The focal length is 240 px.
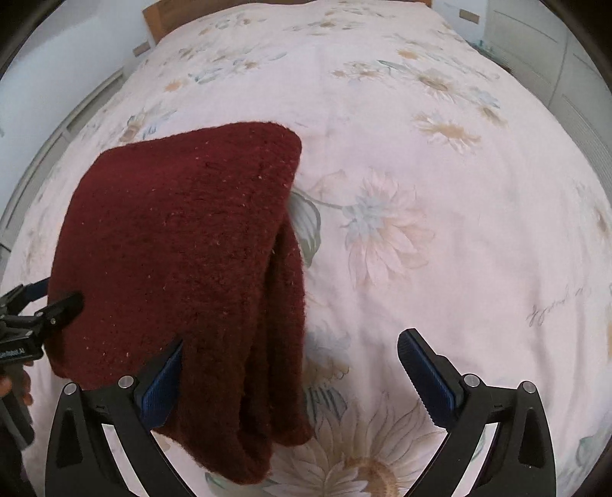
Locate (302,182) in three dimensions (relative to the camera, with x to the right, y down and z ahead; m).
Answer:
(0.002, -0.071, 0.204)

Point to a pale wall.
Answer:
(57, 69)

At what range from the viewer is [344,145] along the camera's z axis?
0.218 m

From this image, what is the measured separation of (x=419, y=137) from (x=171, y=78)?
693mm

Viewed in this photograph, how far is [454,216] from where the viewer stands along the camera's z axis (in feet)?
0.557

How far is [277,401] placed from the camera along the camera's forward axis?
12.2cm

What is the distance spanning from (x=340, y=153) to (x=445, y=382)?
0.689ft

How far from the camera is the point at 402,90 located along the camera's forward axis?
25.8 cm

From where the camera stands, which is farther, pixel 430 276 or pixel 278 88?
pixel 278 88

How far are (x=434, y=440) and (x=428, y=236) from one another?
0.508 feet

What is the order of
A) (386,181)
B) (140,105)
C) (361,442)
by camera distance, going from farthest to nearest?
1. (140,105)
2. (386,181)
3. (361,442)

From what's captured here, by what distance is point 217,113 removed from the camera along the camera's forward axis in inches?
11.22

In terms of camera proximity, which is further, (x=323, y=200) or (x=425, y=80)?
(x=425, y=80)

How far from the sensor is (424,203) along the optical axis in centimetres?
17.9

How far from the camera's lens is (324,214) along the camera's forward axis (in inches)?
7.40

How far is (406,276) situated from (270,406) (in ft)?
0.415

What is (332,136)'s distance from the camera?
0.225 metres

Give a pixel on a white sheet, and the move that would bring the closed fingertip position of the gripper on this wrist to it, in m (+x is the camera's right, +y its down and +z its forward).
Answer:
[477,237], offset (0.149, -0.057, 0.030)

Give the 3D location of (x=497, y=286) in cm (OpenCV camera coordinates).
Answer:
(15.8, 2.1, 14.1)
